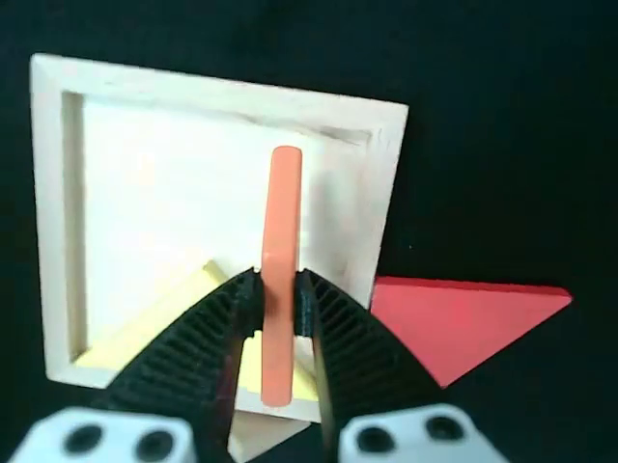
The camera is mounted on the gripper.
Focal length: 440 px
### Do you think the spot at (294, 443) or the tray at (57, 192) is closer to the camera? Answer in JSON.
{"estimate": "tray at (57, 192)"}

